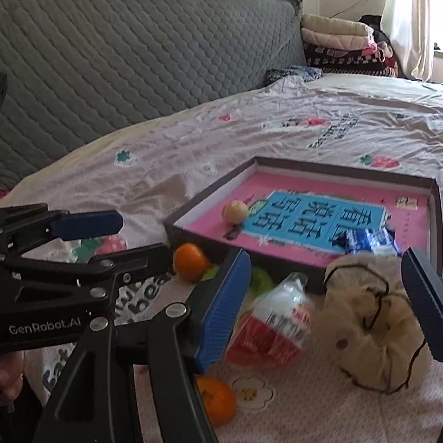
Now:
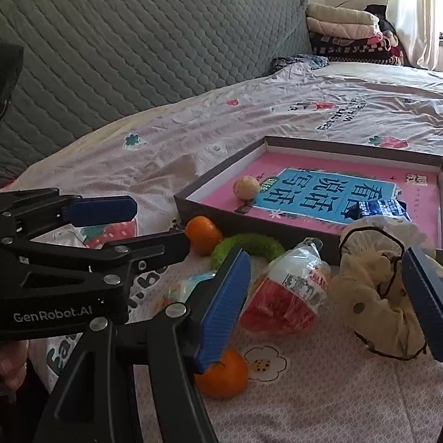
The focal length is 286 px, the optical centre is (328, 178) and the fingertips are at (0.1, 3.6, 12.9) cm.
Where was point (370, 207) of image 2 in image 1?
[358, 237]
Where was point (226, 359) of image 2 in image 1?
[214, 389]
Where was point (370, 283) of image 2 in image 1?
[354, 319]
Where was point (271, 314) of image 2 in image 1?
[255, 350]
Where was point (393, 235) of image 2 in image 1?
[378, 271]
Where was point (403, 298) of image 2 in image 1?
[388, 331]
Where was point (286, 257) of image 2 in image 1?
[270, 294]
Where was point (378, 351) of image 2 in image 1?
[361, 384]
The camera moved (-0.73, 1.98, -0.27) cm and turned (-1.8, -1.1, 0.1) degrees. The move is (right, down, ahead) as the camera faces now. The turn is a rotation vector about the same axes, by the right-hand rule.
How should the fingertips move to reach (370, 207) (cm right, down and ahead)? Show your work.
In image 1: (358, 237)
Lens distortion: small
Without the rotation = (358, 237) rotated by (1.8, 1.1, -0.1) degrees = (363, 228)
Disparity in y = 228 − 207 = 21 px
Pixels from centre = 228 − 178 = 50 px
Depth = (focal length × move down − pixels from centre × move ahead) / disparity = (286 × 1.98 − 50 × (-0.27)) / 21 = (566.28 − (-13.5)) / 21 = 579.78 / 21 = 27.6 cm
Right of the camera = (x − centre x) × depth / focal length = (370 − 328) × 27.6 / 286 = 4.1 cm
Down from the camera = (y − centre y) × depth / focal length = (207 − 178) × 27.6 / 286 = 2.8 cm
From the fingertips = (right, down, depth) − fingertips = (4.1, 2.8, 27.6) − (0.1, 3.6, 12.9) = (4.0, -0.8, 14.7) cm
Would closing now pinch that exact spot? no
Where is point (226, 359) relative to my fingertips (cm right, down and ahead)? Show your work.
In image 1: (214, 389)
Lens distortion: too large to triangulate
Estimated depth ≈ 14.5 cm
Right of the camera ≈ -6.4 cm
Down from the camera ≈ 11.4 cm
From the fingertips = (right, down, depth) − fingertips = (-6.4, 11.4, 14.5) − (0.1, 3.6, 12.9) = (-6.5, 7.8, 1.6) cm
Would closing now pinch that exact spot? no
